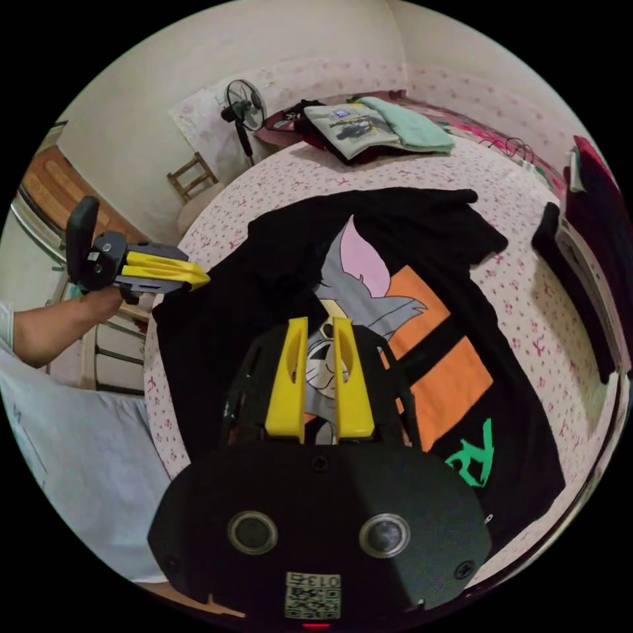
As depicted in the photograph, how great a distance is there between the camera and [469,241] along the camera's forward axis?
19.3 cm

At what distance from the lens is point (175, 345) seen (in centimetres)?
24.1

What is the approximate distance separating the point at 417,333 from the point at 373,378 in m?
0.13

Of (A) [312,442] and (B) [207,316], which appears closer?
(A) [312,442]

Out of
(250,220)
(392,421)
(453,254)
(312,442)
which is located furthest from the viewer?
(250,220)

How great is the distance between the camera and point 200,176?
1057mm

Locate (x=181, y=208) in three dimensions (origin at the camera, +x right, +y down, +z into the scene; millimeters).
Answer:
(-1165, -958, 1157)

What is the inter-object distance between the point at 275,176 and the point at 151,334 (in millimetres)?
457

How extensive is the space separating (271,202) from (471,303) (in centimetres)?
38.1

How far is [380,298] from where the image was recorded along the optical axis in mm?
196

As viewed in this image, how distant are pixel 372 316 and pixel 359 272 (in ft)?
0.19

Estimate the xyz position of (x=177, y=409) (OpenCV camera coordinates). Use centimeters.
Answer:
(-20.3, 12.9, 20.3)

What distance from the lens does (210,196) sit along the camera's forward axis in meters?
1.04

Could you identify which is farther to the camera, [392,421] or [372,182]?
[372,182]

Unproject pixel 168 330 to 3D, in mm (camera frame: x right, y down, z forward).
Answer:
(-254, 16, 255)

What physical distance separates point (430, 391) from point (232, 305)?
0.847 ft

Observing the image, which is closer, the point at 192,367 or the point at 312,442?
the point at 312,442

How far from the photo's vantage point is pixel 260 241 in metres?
0.26

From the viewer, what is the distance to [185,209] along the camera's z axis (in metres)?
1.04

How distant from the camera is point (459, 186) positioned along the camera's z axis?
0.24 metres

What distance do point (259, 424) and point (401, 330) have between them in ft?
0.54

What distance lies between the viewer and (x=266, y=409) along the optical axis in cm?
6.5

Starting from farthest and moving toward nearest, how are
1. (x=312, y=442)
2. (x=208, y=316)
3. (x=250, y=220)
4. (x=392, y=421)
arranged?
(x=250, y=220), (x=208, y=316), (x=312, y=442), (x=392, y=421)
